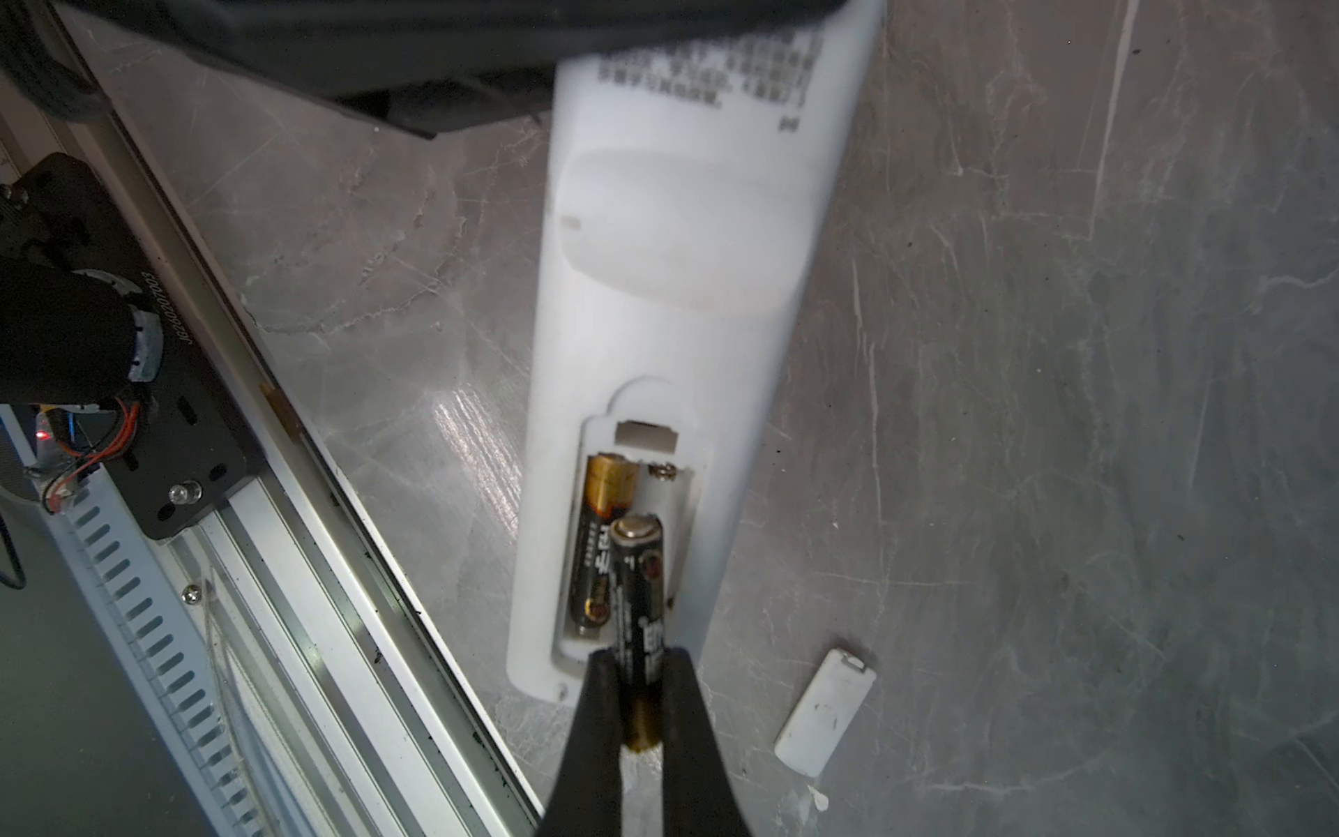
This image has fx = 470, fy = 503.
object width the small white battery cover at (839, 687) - 1.0in
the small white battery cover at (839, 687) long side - 2.4in
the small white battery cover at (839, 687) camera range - 8.9in
